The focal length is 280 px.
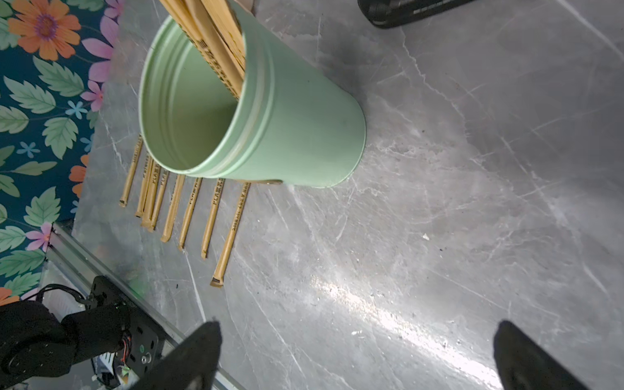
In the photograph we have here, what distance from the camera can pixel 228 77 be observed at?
188 mm

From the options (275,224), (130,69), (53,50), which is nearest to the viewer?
(275,224)

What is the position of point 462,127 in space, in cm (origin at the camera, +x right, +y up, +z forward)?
(13.2, 5.5, 22.6)

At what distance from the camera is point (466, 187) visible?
0.731 feet

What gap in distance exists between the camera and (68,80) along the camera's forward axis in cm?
60.7

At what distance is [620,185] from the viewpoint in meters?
0.17

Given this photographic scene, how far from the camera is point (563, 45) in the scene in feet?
0.61

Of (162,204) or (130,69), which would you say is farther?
(130,69)

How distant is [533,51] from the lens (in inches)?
7.77

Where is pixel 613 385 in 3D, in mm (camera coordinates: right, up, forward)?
(204, -121, 169)

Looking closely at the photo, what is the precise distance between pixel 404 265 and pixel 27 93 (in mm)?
723

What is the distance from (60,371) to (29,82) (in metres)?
0.47

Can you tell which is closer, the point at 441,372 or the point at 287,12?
the point at 441,372

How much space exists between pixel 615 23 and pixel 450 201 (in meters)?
0.17

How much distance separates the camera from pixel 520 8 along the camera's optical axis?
0.665ft

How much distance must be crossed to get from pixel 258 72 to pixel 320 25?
201mm

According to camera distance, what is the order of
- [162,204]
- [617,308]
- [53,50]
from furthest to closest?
[53,50], [162,204], [617,308]

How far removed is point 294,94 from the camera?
0.18 metres

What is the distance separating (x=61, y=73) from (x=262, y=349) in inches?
24.67

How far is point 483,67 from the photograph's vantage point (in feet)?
0.71

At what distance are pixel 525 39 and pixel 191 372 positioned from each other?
0.29 meters

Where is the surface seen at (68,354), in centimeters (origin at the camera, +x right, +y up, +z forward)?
(-30.3, -18.6, 41.0)

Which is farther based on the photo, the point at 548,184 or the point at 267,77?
the point at 548,184
